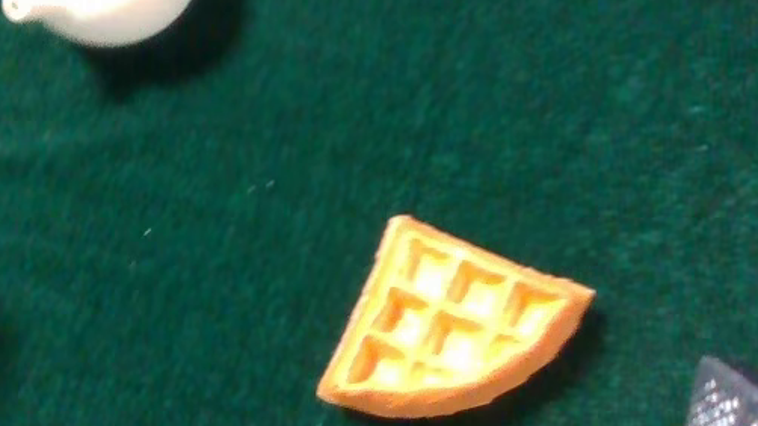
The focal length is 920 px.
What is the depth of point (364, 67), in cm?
43.5
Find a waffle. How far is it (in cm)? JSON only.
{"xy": [453, 322], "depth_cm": 36.5}
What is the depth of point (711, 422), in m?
0.110
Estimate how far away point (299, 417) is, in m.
0.390
